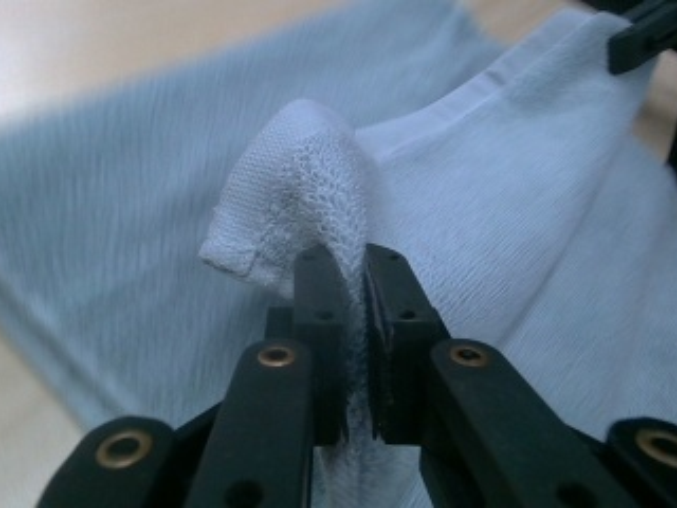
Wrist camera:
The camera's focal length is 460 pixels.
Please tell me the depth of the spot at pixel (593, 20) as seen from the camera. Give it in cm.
Approximately 26.5 centimeters.
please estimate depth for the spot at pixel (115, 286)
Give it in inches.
Its depth is about 6.8 inches.
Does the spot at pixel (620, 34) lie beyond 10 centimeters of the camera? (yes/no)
yes
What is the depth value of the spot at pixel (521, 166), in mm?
Its depth is about 236 millimeters.
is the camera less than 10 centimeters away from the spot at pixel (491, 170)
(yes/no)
no
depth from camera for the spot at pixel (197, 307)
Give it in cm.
17.8 centimeters or so.
